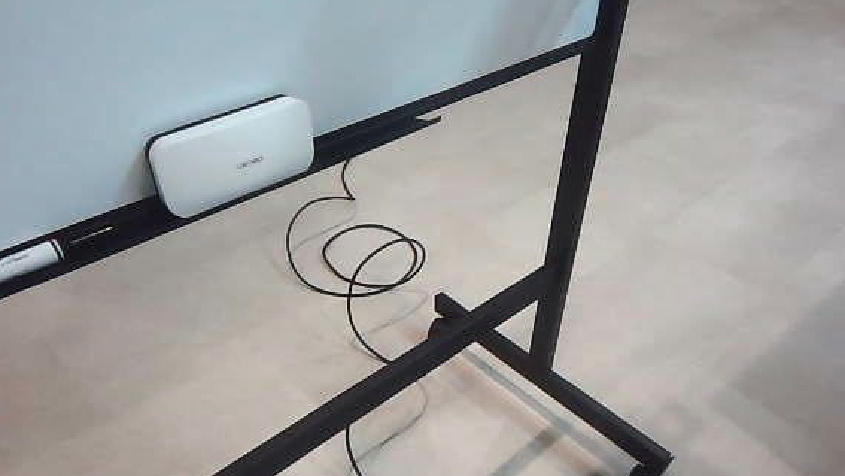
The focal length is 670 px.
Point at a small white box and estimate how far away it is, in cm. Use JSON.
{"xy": [212, 161], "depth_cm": 49.5}
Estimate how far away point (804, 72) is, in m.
2.39
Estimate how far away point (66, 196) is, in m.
0.46
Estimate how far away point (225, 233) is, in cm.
165.7
